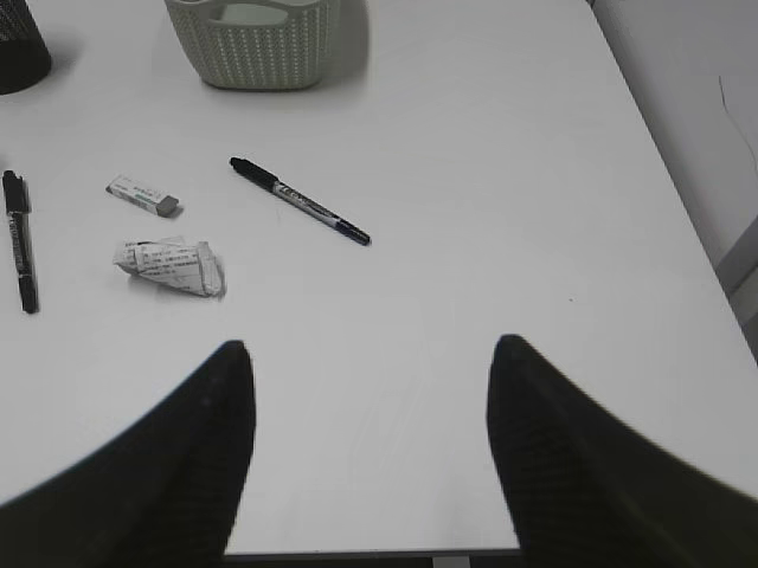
Along the approach axis, how far is the basket at (243,44) ahead of the jaws in cm? Leave out the unit. Answer: 42.3
In the wrist-mounted camera's frame, is an up or a down shift needed to point at the basket at (243,44)? Answer: up
Which of the paper at (172,263) and the dark pen at (245,168) is closer to the fingertips of the robot arm? Answer: paper
What is the lateral distance, with direction, from the gripper tips to the basket at (243,44) in cm? Leave out the unit. Positive means left. Answer: 10.2
